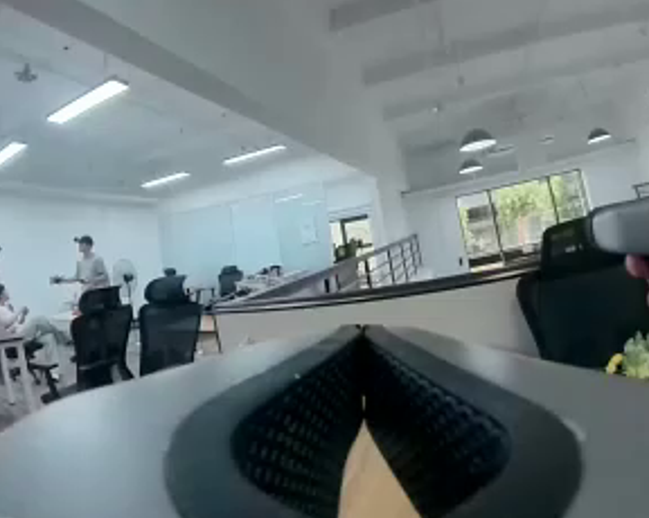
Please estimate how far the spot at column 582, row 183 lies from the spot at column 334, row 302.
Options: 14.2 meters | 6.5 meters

6.5 meters

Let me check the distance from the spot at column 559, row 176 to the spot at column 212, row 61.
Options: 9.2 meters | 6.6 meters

6.6 meters

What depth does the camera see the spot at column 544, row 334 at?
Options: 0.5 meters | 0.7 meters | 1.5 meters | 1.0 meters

1.0 meters

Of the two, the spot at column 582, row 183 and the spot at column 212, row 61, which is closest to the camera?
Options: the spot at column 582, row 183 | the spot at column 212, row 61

the spot at column 212, row 61

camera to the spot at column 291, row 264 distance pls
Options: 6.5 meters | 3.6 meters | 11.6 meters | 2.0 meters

6.5 meters

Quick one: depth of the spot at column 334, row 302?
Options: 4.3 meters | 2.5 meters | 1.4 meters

1.4 meters

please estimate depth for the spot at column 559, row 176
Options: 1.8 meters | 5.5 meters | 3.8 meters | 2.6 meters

5.5 meters

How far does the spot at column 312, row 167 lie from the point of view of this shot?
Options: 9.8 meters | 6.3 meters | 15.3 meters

6.3 meters

